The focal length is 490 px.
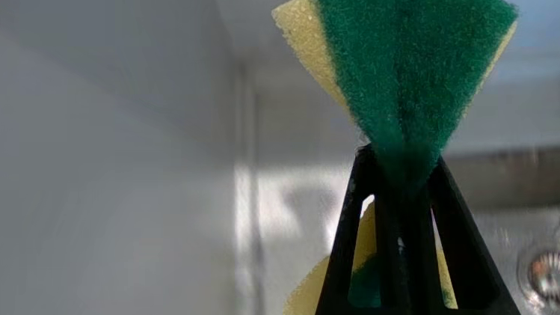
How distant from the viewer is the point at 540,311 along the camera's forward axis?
25.48 inches

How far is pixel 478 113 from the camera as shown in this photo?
57.3 cm

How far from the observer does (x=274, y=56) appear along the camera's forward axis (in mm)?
522

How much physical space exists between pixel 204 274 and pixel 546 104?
0.458 metres

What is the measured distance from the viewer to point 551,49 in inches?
20.22

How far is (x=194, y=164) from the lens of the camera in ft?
1.283

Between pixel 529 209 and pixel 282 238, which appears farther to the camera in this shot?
pixel 529 209

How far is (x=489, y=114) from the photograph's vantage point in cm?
56.7

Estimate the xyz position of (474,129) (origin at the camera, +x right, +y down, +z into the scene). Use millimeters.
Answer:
(237, -35, 562)

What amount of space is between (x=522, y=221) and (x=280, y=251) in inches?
16.77

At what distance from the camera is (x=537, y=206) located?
2.206 ft

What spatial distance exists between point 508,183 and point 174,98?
460 millimetres

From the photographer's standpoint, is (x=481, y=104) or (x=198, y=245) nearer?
(x=198, y=245)

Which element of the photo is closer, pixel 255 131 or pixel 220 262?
pixel 220 262

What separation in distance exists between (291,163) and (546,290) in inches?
17.15

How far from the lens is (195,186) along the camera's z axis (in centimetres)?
39.1

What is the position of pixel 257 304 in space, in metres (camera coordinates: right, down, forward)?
(-0.020, 0.140, 0.463)

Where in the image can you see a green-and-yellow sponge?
[403, 52]
